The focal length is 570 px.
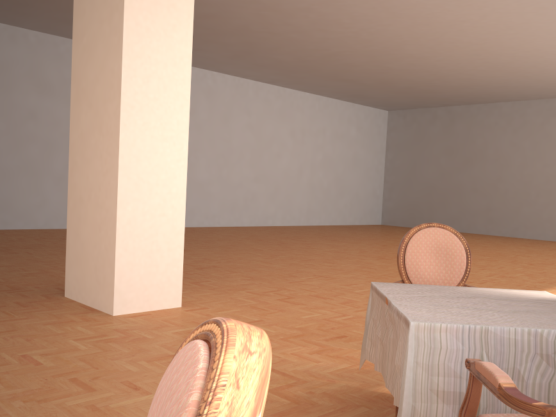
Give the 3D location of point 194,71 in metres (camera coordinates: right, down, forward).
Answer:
(-2.08, -3.41, 14.17)

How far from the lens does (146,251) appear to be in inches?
183

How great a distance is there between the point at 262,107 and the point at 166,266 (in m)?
11.6

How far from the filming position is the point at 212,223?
48.7ft

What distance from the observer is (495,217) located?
56.8ft

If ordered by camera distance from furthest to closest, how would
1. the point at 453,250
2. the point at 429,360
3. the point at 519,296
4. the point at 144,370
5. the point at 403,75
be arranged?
the point at 403,75
the point at 144,370
the point at 453,250
the point at 519,296
the point at 429,360

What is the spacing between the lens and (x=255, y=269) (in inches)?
295

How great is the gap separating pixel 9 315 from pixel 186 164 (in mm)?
1846

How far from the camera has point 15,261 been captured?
7.04 metres

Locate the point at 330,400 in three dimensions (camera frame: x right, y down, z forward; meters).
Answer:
(0.27, 0.99, 2.90)

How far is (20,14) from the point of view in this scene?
10.3 meters

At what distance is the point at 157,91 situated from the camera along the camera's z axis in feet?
15.2

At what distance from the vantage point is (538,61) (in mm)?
12033

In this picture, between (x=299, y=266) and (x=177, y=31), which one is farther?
(x=299, y=266)

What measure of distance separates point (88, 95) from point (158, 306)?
74.0 inches

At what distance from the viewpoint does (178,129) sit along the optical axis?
189 inches

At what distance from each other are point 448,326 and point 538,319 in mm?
377

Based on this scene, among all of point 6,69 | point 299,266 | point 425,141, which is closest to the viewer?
point 299,266

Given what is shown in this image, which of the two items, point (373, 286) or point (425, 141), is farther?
point (425, 141)

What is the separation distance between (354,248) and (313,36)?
4129 millimetres

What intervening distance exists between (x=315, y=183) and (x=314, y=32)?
7431 mm

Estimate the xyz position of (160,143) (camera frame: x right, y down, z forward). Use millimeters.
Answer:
(-972, -540, 4686)

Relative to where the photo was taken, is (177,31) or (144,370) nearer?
(144,370)
